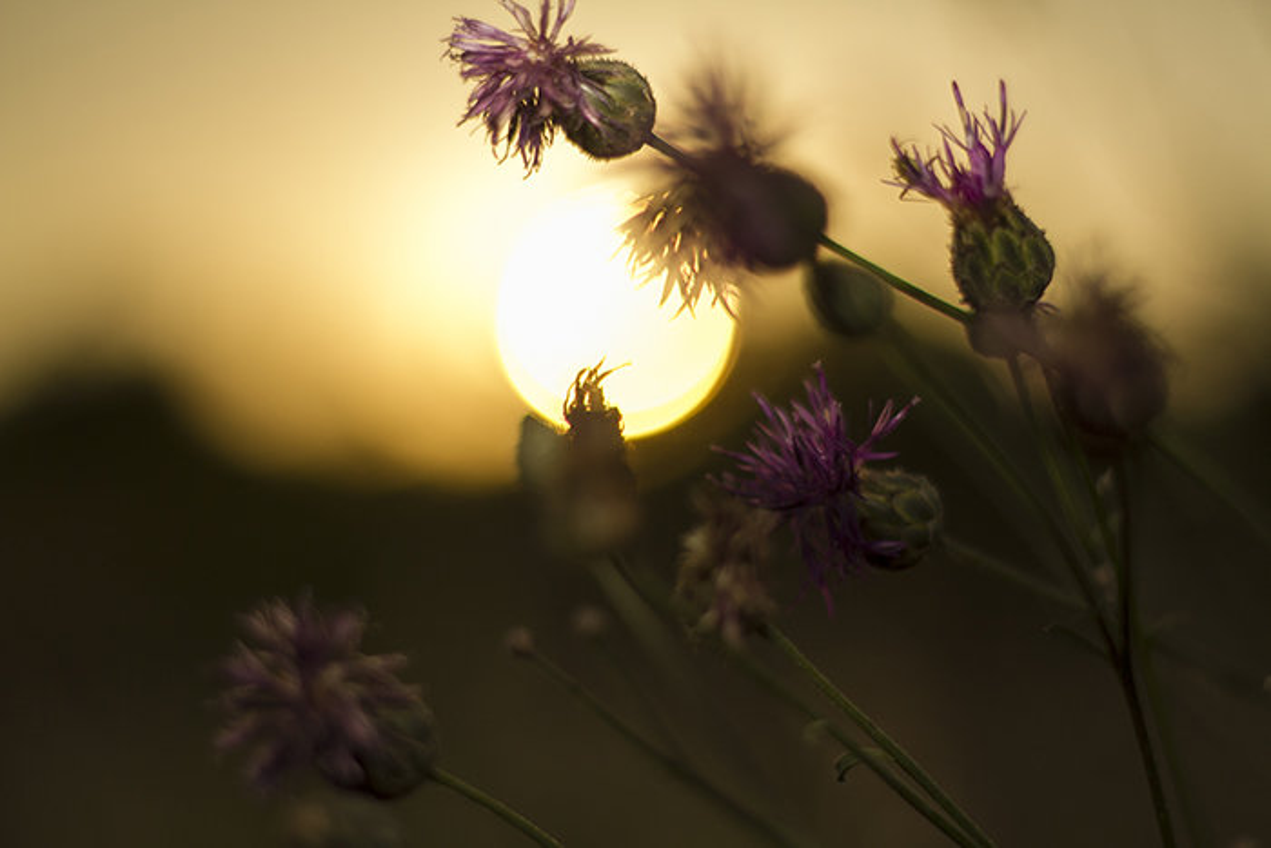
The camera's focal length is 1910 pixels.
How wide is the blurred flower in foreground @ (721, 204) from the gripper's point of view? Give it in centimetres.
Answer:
My estimate is 2.6 cm.
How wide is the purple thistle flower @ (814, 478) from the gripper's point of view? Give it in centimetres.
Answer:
My estimate is 2.4 cm.
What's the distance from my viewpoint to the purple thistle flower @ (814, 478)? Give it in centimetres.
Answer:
Estimated at 19.1 cm.
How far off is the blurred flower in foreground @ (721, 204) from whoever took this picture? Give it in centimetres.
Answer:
Maybe 21.8 cm.
